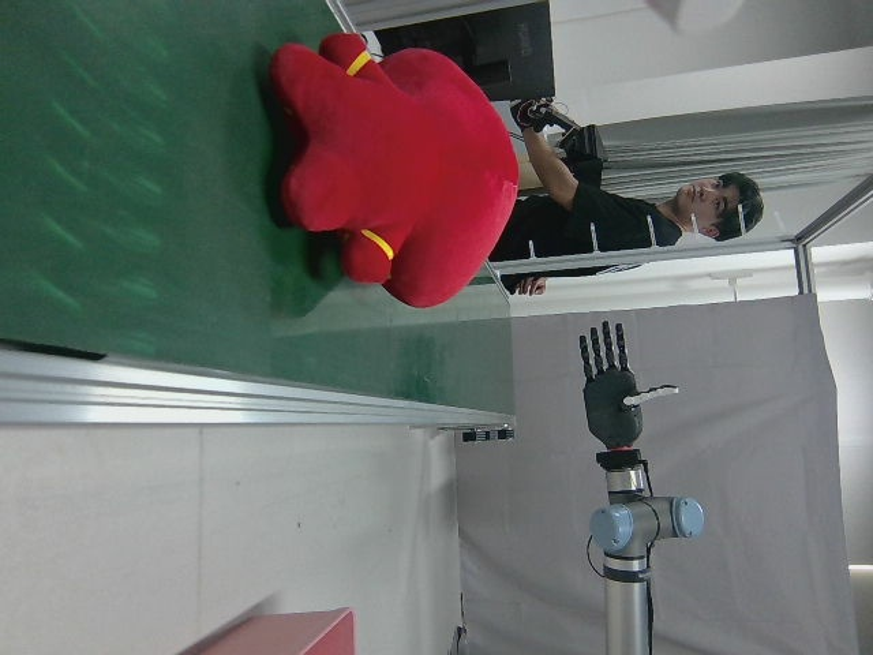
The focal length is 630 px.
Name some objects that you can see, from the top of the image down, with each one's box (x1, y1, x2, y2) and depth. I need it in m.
1. red plush toy: [271, 34, 518, 307], 0.328 m
2. gray curtain: [456, 296, 858, 655], 1.551 m

